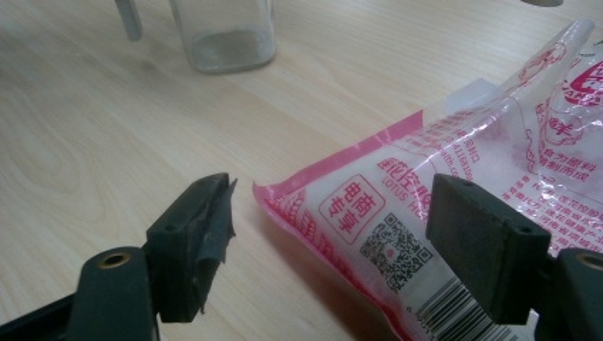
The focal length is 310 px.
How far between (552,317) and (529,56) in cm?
28.6

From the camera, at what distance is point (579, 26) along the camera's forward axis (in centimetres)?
13.8

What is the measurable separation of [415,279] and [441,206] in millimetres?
33

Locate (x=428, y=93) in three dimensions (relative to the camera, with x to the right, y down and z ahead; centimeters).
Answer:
(9.7, -6.0, 23.2)

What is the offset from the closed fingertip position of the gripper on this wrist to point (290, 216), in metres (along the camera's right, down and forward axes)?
(-0.013, 0.013, 0.034)

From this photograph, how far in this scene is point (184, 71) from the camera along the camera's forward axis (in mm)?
250

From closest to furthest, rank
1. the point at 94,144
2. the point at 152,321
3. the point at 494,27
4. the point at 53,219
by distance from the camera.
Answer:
the point at 152,321 < the point at 53,219 < the point at 94,144 < the point at 494,27

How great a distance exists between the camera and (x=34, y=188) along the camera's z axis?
0.181 metres

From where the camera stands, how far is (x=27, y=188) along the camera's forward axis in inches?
7.14

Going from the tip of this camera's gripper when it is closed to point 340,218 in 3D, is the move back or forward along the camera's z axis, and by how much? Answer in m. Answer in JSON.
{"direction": "forward", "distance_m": 0.020}

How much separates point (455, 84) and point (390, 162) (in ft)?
0.493

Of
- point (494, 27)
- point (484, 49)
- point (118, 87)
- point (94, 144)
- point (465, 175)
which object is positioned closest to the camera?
point (465, 175)

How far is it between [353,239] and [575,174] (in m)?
0.094

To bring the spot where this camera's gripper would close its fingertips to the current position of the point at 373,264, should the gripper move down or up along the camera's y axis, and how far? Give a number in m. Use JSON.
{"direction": "down", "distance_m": 0.028}

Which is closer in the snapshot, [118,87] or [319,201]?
[319,201]

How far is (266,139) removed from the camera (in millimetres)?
204

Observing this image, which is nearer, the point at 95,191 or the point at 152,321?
the point at 152,321

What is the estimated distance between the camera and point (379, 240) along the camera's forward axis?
0.118m

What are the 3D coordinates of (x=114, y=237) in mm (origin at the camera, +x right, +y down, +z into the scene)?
(-98, 35, 162)

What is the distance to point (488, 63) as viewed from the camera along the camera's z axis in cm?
25.7

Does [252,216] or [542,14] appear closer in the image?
[252,216]

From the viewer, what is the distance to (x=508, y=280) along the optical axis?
0.209 ft

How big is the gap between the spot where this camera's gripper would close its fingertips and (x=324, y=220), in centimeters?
2.7

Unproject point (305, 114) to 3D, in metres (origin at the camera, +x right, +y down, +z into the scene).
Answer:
(0.004, -0.041, 0.218)

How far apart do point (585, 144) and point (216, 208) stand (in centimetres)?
15.5

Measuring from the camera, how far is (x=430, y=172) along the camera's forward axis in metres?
0.123
